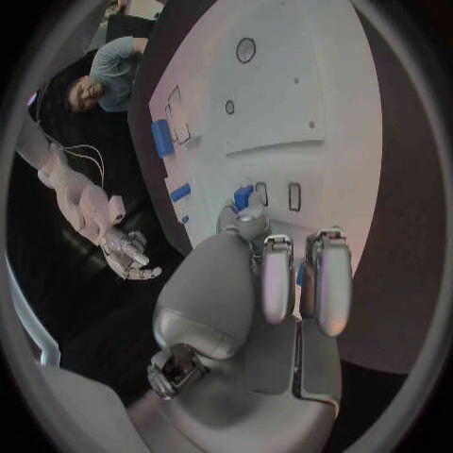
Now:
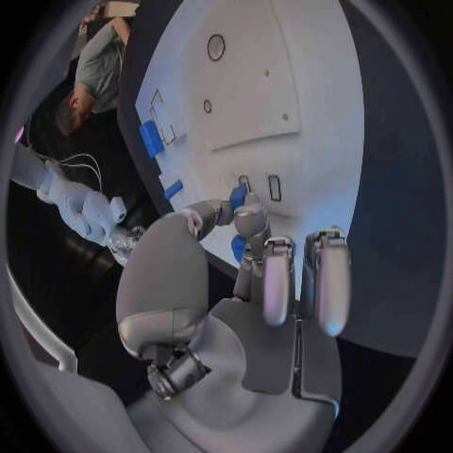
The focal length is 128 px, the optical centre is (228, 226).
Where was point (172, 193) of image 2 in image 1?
[177, 198]
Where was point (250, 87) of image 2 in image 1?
[278, 92]
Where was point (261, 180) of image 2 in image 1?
[281, 188]
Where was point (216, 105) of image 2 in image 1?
[239, 106]
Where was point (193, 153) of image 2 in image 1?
[207, 156]
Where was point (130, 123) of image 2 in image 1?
[141, 121]
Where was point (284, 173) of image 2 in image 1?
[306, 181]
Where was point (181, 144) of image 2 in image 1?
[194, 146]
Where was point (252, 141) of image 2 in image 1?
[274, 147]
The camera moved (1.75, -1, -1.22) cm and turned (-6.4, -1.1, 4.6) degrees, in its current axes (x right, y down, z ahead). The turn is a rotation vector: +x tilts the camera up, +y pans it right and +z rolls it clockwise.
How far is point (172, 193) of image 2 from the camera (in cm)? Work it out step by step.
Match in image 1: (177, 198)
Lens distortion: too large to triangulate
Estimated depth ≈ 21.9 cm
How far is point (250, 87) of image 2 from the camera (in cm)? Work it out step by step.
Match in image 1: (278, 92)
Lens distortion: too large to triangulate
Estimated depth ≈ 8.1 cm
